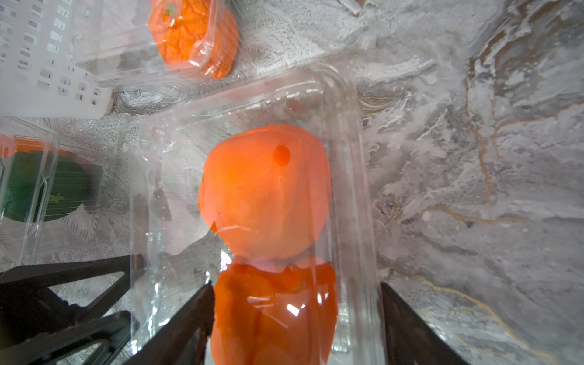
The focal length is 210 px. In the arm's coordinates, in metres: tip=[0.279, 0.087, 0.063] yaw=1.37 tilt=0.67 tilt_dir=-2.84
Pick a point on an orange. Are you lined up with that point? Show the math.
Orange: at (276, 312)
Spot straight below the gripper: (293, 295)
Offset right in the picture ≈ -0.007 m
Offset up in the picture ≈ -0.006 m
Picture right, in the arm's axes = (cos(yaw), sin(yaw)) = (cos(1.37), sin(1.37)) = (0.199, 0.980)
Picture up, in the arm's axes = (-sin(yaw), cos(yaw)) = (-0.980, 0.199)
Move = offset right * picture right + offset up * picture up = -0.007 * (0.199, 0.980) + (-0.006) * (-0.980, 0.199) = (0.004, -0.008) m
Goal = tip + move = (0.279, 0.087) + (0.004, -0.008) = (0.283, 0.079) m
Length of the move = sqrt(0.004^2 + (-0.008)^2) = 0.009 m
Lined up (within 0.02 m)? 0.009 < 0.02, so yes
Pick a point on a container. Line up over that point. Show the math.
Container: at (305, 100)
Spot straight below the gripper: (293, 295)
Offset right in the picture ≈ -0.010 m, ignoring height (the point only appears right of the landing spot because of the viewpoint)
Offset up in the picture ≈ 0.114 m
Picture right, in the arm's axes = (cos(yaw), sin(yaw)) = (cos(1.37), sin(1.37)) = (0.199, 0.980)
Picture up, in the arm's axes = (-sin(yaw), cos(yaw)) = (-0.980, 0.199)
Move = offset right * picture right + offset up * picture up = -0.010 * (0.199, 0.980) + 0.114 * (-0.980, 0.199) = (-0.114, 0.013) m
Goal = tip + move = (0.279, 0.087) + (-0.114, 0.013) = (0.165, 0.100) m
Length of the move = sqrt((-0.114)^2 + 0.013^2) = 0.115 m
Already lined up (within 0.02 m)? 0.115 >= 0.02, so no
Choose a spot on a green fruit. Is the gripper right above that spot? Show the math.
Green fruit: at (70, 188)
Spot straight below the gripper: (293, 295)
Offset right in the picture ≈ -0.272 m
Offset up in the picture ≈ 0.054 m
Picture right, in the arm's axes = (cos(yaw), sin(yaw)) = (cos(1.37), sin(1.37)) = (0.199, 0.980)
Picture up, in the arm's axes = (-sin(yaw), cos(yaw)) = (-0.980, 0.199)
Move = offset right * picture right + offset up * picture up = -0.272 * (0.199, 0.980) + 0.054 * (-0.980, 0.199) = (-0.107, -0.256) m
Goal = tip + move = (0.279, 0.087) + (-0.107, -0.256) = (0.172, -0.169) m
Length of the move = sqrt((-0.107)^2 + (-0.256)^2) = 0.277 m
Lined up (within 0.02 m)? 0.277 >= 0.02, so no
